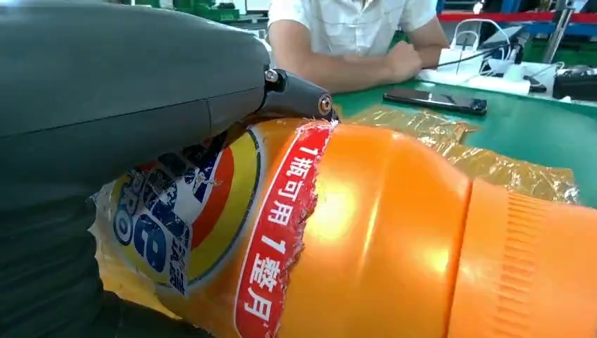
Operator: What's the camera's distance to pixel [548, 160] (cm)?
Robot: 31.8 centimetres
Operator: What's the camera's distance to pixel [358, 71] (cm)?
Robot: 56.3 centimetres
Operator: What's the camera's distance to pixel [498, 134] (cm)?
Robot: 38.2 centimetres
Operator: What's the camera's distance to pixel [563, 95] (cm)?
Robot: 51.5 centimetres
